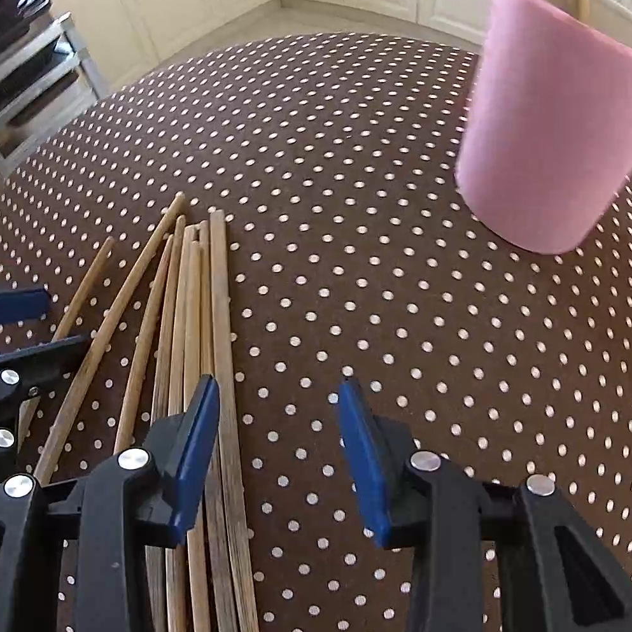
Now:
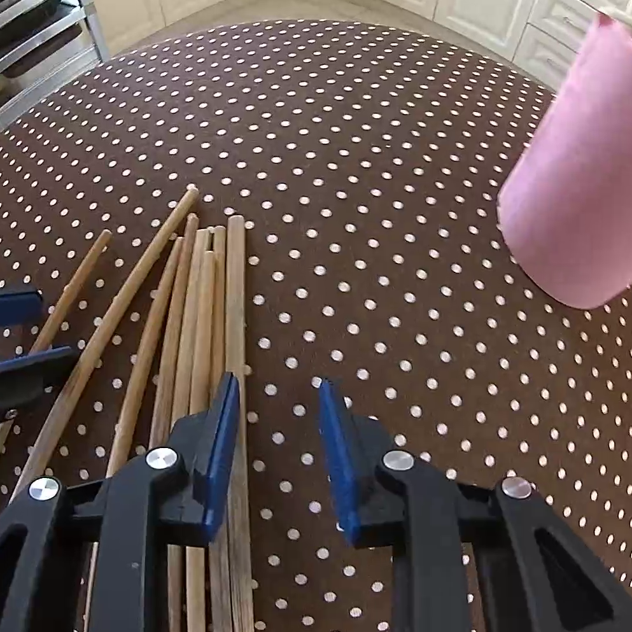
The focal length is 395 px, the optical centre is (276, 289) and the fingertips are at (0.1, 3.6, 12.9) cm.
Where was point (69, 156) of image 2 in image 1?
[74, 183]
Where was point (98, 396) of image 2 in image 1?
[109, 375]
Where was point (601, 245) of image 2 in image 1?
[547, 184]
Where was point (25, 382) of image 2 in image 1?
[45, 367]
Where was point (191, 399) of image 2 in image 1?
[185, 370]
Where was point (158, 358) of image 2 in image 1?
[156, 336]
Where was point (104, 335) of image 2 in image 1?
[111, 323]
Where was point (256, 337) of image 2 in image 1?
[239, 309]
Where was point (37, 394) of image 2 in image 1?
[56, 375]
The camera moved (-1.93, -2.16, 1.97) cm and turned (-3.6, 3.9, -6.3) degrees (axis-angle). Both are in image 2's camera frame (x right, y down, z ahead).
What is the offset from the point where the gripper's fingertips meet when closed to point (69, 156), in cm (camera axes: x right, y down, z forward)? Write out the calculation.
In image 1: (74, 183)
Lens distortion: noticeable, but triangulation still works here
Without the rotation = (74, 183) rotated by (3.6, -3.9, 6.3) degrees = (49, 127)
Disparity in y = 127 - 156 = -29 px
Pixels from centre = 127 - 289 = -162 px
Depth = (focal length · move down - pixels from centre · move ahead) / disparity = (395 · (-2.16) - (-162) · 1.97) / (-29) = (-853.2 - (-319.14)) / (-29) = -534.06 / (-29) = 18.4 cm
Right of the camera ≈ -11.3 cm
Down from the camera ≈ -7.2 cm
From the fingertips = (right, down, depth) - fingertips = (-11.3, -7.2, 18.4) - (0.1, 3.6, 12.9) = (-11.4, -10.8, 5.5) cm
Would the fingertips close on that exact spot? no
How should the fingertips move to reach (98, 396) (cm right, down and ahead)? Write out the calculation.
In image 1: (109, 375)
Lens distortion: noticeable, but triangulation still works here
Without the rotation = (109, 375) rotated by (3.6, -3.9, 6.3) degrees = (71, 331)
Disparity in y = 331 - 396 = -65 px
Pixels from centre = 331 - 289 = 42 px
Depth = (focal length · move down - pixels from centre · move ahead) / disparity = (395 · (-2.16) - 42 · 1.97) / (-65) = (-853.2 - 82.74) / (-65) = -935.94 / (-65) = 14.4 cm
Right of the camera ≈ -7.2 cm
Down from the camera ≈ 4.4 cm
From the fingertips = (right, down, depth) - fingertips = (-7.2, 4.4, 14.4) - (0.1, 3.6, 12.9) = (-7.3, 0.8, 1.5) cm
Would the fingertips close on that exact spot? no
